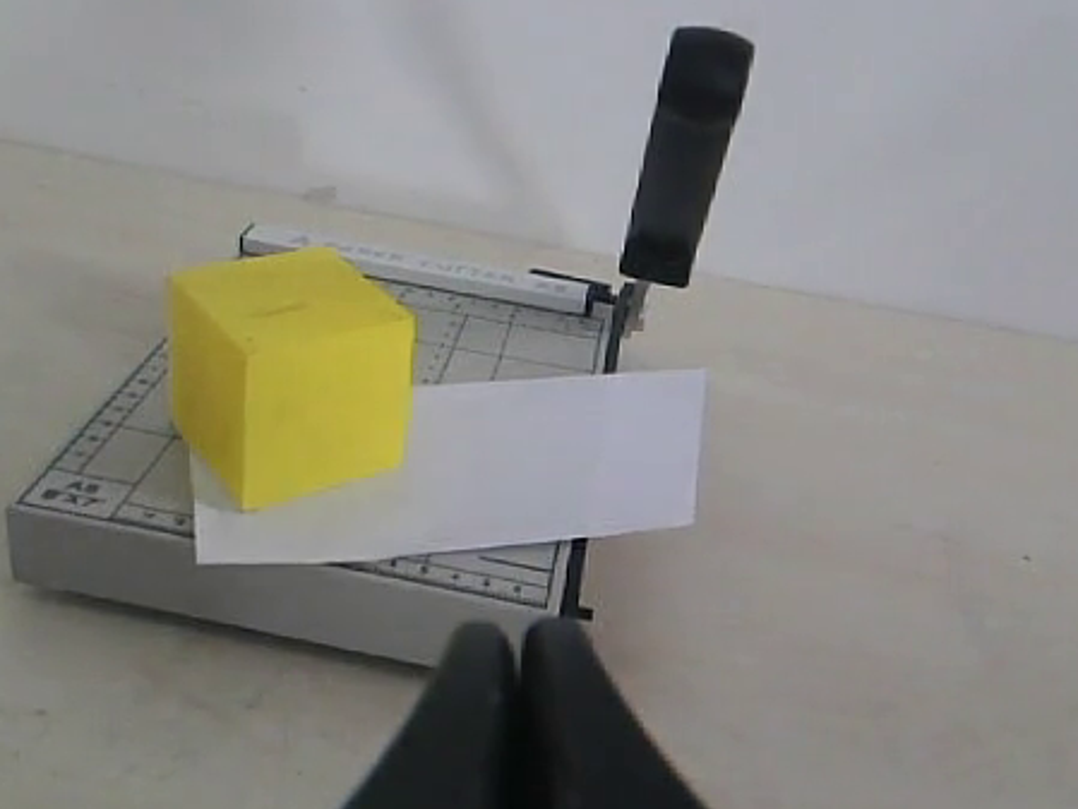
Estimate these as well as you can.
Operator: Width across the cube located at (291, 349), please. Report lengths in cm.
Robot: 8.6 centimeters
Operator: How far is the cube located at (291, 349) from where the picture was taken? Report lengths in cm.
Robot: 36.2 centimeters
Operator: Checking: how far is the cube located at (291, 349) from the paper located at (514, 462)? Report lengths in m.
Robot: 0.101 meters
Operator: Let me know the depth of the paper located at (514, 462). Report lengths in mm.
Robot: 426 millimeters
